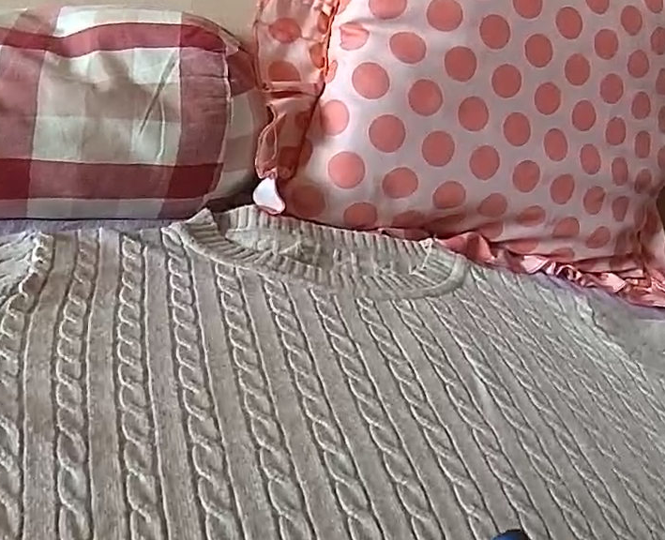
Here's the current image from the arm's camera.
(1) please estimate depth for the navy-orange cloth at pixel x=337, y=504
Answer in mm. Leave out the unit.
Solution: Can't see any navy-orange cloth.
(2) Point to a pink polka-dot pillow.
Solution: x=495, y=40
